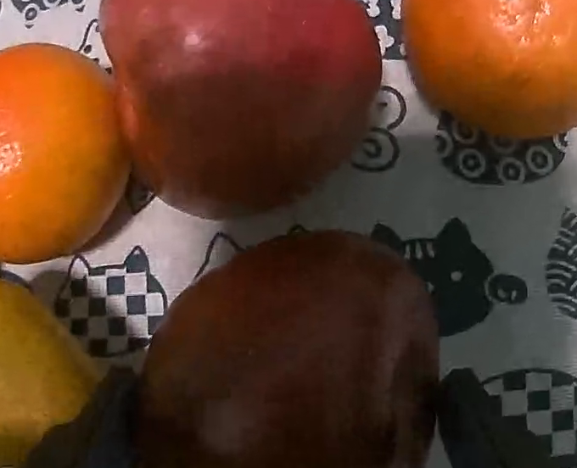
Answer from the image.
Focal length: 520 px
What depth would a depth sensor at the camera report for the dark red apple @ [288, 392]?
0.087 m
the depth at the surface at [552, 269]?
0.137 m
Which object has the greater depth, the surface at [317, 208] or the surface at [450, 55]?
The surface at [317, 208]
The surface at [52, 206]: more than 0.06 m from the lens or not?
Yep
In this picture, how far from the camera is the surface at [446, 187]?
0.148 m
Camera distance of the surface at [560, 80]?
0.105 m
